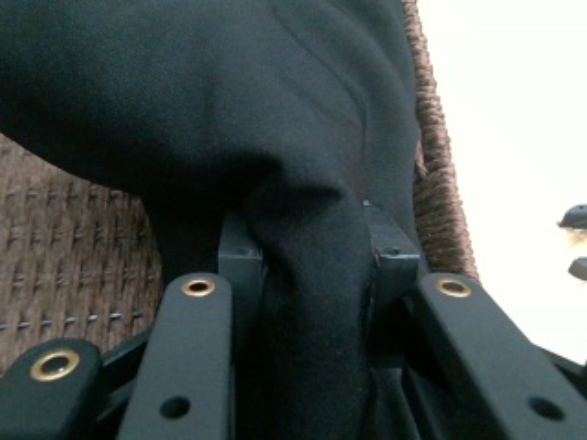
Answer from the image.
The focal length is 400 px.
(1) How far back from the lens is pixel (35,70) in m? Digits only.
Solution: 0.088
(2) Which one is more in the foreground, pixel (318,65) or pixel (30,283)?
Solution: pixel (318,65)
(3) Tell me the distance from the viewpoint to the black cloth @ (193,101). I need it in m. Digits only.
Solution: 0.089
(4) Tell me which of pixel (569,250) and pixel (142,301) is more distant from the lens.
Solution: pixel (569,250)
